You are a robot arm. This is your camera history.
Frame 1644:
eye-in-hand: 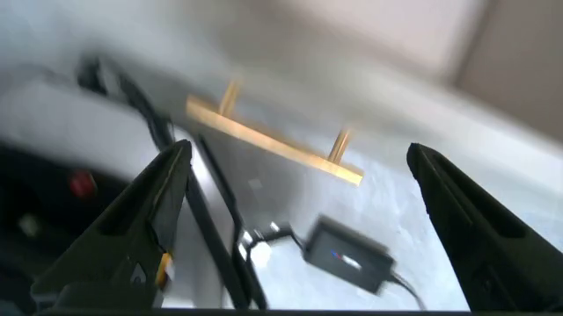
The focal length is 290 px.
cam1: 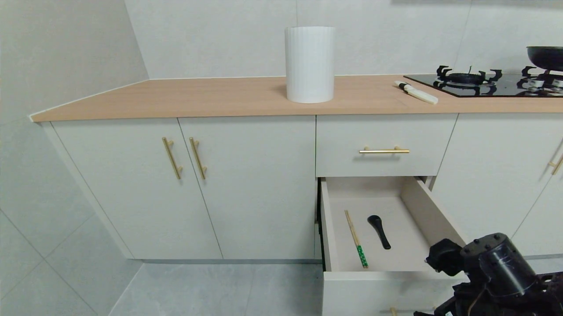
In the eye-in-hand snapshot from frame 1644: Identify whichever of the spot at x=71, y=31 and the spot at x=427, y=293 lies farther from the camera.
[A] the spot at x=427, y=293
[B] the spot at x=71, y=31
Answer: A
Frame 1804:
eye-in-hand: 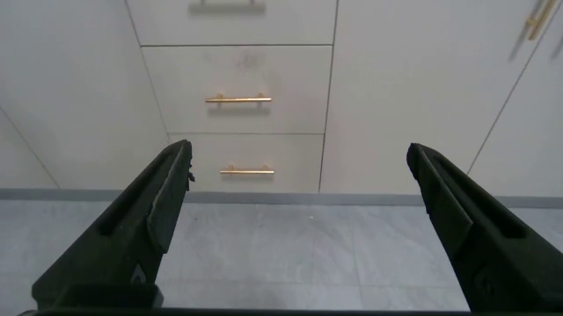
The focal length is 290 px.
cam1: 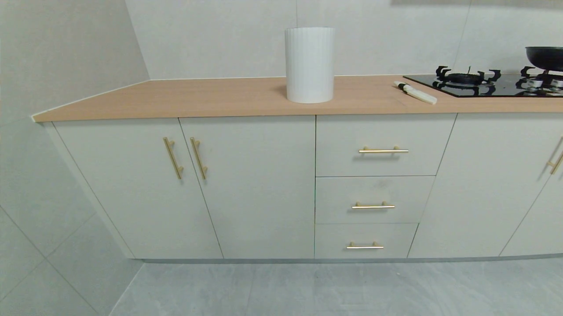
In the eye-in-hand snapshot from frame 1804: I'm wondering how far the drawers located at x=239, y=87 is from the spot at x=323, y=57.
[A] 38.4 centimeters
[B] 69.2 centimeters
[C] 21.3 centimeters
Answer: C
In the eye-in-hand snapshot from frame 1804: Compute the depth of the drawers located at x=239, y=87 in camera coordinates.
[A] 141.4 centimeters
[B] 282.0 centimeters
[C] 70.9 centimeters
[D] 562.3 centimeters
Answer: C
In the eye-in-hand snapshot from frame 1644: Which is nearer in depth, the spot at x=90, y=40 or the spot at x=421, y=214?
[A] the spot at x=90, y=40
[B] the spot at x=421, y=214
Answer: A
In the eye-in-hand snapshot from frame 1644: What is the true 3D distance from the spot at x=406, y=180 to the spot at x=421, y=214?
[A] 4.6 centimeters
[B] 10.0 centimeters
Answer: B
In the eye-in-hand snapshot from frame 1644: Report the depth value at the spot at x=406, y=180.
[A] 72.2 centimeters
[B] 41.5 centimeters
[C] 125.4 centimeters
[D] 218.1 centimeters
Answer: A
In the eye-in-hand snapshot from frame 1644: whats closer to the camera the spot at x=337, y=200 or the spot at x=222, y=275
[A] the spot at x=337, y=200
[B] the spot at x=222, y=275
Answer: B
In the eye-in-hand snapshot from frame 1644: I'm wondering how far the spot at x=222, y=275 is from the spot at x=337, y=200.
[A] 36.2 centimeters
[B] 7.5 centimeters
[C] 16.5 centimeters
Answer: A
